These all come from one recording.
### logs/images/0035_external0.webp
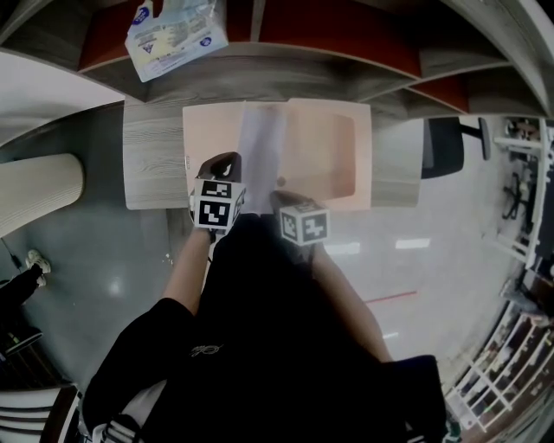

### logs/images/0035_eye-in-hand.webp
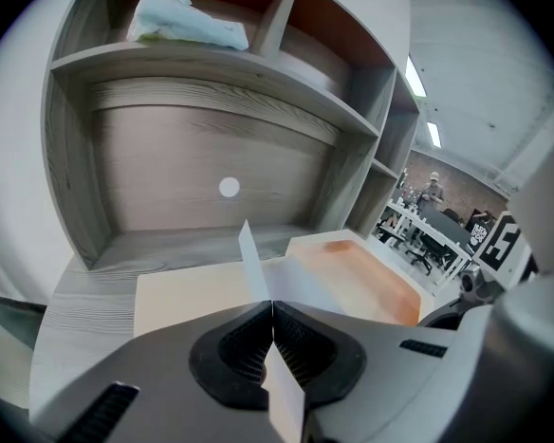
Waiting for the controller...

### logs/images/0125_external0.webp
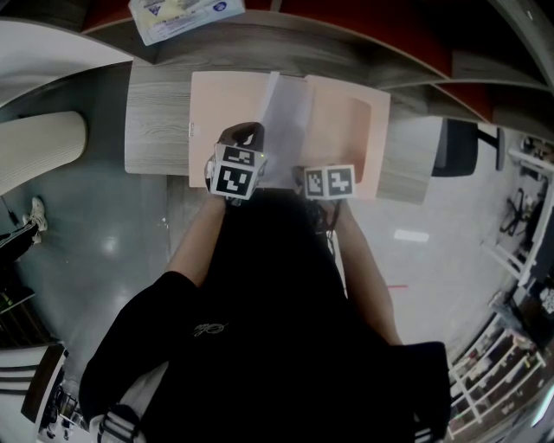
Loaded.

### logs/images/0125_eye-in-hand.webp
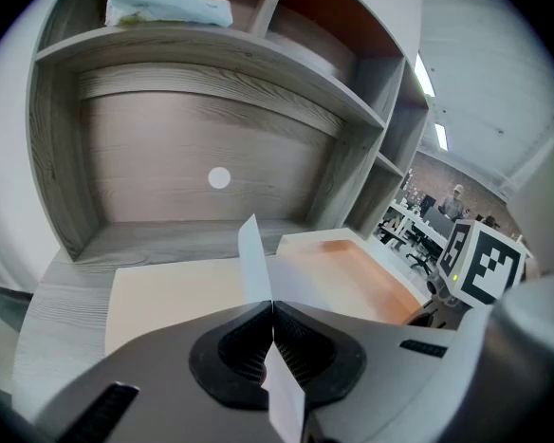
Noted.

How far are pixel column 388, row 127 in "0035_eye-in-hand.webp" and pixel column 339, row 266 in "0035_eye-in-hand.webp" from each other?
580 mm
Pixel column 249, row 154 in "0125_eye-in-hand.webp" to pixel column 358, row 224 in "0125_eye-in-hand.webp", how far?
516 mm
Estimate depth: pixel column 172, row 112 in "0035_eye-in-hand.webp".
196 mm
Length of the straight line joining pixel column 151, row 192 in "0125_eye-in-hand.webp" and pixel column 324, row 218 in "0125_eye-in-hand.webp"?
456 mm
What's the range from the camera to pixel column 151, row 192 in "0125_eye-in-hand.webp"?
246 mm
